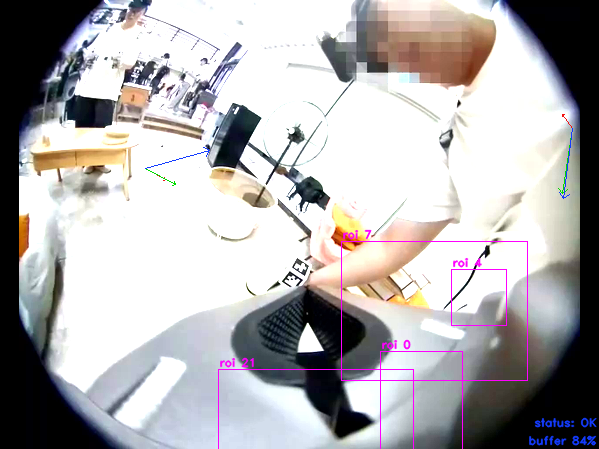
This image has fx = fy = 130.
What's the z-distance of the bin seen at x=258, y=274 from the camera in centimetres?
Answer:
roughly 55 centimetres
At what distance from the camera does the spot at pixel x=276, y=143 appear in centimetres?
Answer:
roughly 148 centimetres
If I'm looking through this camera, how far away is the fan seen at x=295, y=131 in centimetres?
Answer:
roughly 131 centimetres
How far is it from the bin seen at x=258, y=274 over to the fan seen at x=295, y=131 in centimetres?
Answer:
roughly 148 centimetres
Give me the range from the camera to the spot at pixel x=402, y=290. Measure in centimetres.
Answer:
roughly 133 centimetres
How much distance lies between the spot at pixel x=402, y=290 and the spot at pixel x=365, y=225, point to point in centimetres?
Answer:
roughly 97 centimetres
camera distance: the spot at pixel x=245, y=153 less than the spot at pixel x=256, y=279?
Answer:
no
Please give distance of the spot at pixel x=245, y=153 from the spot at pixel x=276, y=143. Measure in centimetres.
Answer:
roughly 143 centimetres
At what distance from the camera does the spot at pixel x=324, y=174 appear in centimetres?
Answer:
roughly 200 centimetres
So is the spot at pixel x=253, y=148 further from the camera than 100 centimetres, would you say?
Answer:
yes
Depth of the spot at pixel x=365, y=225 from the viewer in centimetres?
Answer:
roughly 152 centimetres
